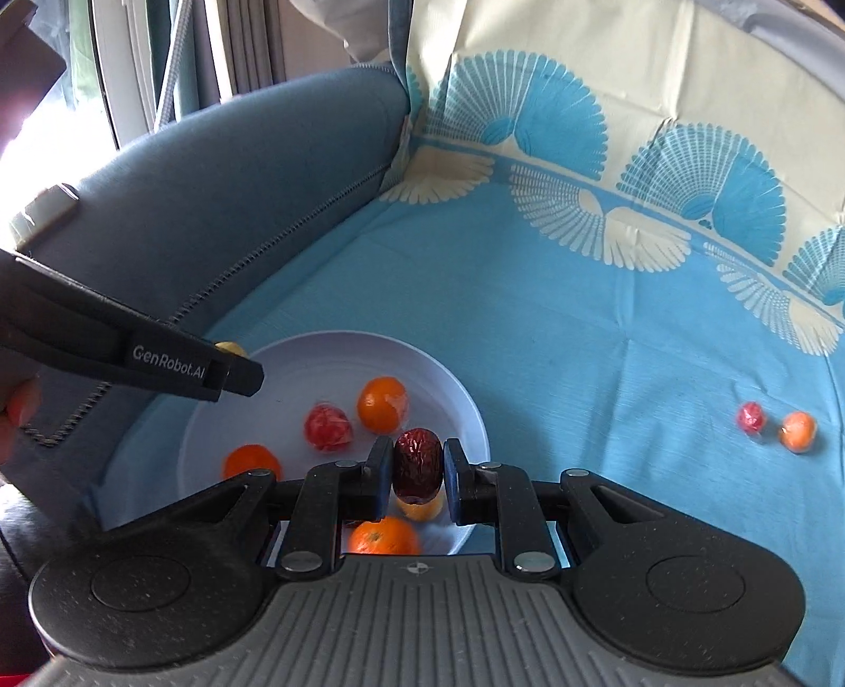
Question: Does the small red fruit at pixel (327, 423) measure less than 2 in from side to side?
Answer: yes

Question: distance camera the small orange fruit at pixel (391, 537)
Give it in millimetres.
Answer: 191 mm

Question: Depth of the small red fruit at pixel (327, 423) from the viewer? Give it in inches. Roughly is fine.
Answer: 10 in

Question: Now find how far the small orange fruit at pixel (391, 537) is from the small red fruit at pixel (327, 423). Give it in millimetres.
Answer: 86 mm

